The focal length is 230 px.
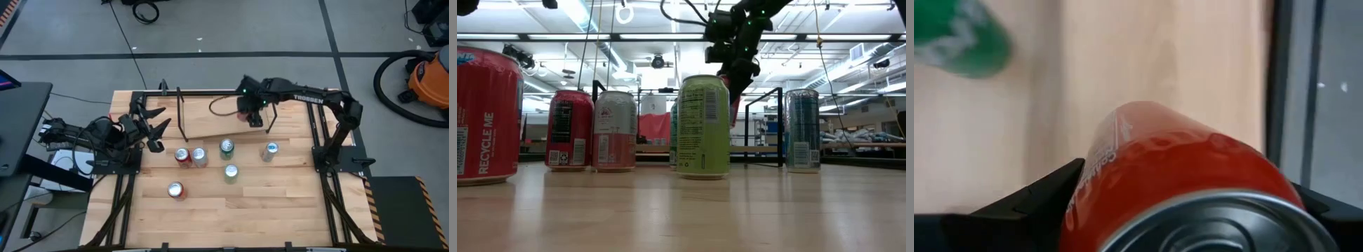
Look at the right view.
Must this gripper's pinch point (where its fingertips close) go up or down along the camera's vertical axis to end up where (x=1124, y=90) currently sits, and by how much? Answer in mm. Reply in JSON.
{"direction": "up", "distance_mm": 53}

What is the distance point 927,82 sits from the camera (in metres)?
0.22

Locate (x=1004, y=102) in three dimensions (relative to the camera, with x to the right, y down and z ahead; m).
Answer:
(-0.137, -0.026, 0.230)

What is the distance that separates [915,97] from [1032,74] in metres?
0.11

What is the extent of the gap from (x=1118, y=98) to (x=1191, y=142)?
15.3 centimetres

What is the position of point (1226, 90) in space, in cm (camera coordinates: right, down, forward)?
(9.1, -3.8, 23.0)

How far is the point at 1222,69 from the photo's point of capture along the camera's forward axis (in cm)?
22.9

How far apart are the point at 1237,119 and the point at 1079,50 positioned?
169 mm

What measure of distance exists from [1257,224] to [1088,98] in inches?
6.80

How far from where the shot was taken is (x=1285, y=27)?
27.3 cm

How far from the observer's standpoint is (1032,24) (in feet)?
0.77

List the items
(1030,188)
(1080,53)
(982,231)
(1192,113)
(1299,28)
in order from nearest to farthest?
(982,231), (1030,188), (1080,53), (1192,113), (1299,28)

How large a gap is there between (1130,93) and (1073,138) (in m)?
0.07

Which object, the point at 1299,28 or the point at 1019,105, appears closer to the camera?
the point at 1019,105

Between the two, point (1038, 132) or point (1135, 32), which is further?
point (1038, 132)

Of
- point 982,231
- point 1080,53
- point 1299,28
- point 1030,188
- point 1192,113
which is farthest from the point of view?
point 1299,28

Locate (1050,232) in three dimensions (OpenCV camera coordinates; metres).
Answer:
(-0.028, 0.033, 0.071)

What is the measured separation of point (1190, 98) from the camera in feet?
0.73

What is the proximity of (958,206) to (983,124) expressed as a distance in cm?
8.4

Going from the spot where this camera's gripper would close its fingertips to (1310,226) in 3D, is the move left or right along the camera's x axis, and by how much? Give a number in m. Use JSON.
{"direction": "right", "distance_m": 0.034}

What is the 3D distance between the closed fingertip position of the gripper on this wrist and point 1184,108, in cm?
12.3

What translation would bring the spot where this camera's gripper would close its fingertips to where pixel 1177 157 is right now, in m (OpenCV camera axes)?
(0.000, -0.011, -0.052)

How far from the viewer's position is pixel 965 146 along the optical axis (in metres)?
0.22

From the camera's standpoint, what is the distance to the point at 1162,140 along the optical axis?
64 mm

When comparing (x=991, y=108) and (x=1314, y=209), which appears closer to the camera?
(x=1314, y=209)

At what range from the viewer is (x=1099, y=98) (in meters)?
0.20

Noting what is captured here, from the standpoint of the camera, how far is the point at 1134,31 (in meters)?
0.21
